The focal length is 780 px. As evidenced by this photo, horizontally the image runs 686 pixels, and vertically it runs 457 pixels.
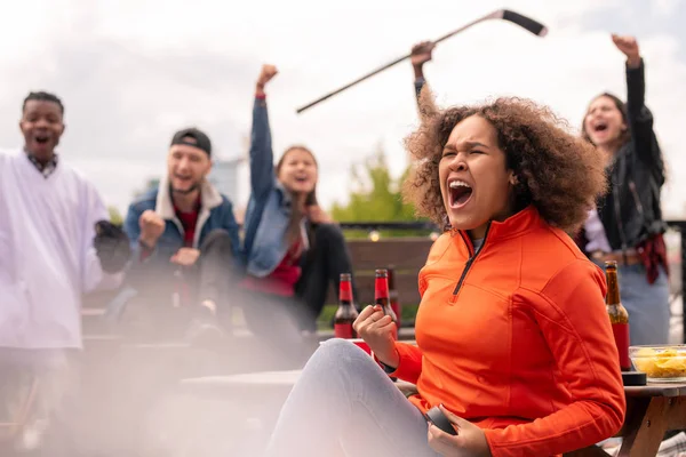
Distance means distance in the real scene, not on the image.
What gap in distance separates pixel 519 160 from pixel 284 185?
2549mm

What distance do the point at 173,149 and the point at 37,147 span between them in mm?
692

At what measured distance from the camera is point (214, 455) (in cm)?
391

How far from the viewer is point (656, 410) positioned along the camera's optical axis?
2238 mm

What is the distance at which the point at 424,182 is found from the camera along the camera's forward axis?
2.15 m

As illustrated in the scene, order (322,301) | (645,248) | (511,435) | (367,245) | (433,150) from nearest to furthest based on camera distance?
1. (511,435)
2. (433,150)
3. (645,248)
4. (322,301)
5. (367,245)

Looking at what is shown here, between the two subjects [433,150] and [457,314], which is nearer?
[457,314]

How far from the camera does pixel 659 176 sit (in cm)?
379

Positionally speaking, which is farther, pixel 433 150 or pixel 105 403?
pixel 105 403

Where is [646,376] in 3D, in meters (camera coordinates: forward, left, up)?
(2.23, -0.87, -0.42)

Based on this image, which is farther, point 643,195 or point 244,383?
point 643,195

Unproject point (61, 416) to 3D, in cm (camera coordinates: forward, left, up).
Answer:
(393, 141, -94)

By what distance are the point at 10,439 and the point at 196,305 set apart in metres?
1.05

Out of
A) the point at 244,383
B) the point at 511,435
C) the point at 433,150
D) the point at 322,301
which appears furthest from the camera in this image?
the point at 322,301

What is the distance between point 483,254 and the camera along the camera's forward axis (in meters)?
1.80

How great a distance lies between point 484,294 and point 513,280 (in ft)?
0.24

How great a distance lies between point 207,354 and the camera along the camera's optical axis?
3.97 metres

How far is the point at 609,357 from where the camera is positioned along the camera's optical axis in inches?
62.1

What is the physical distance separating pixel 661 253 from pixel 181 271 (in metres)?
2.36

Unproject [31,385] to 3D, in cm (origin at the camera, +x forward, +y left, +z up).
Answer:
(383, 152, -77)

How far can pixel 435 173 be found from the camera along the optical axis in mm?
2107

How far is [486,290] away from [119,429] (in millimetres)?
3095

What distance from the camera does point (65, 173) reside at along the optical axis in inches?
164
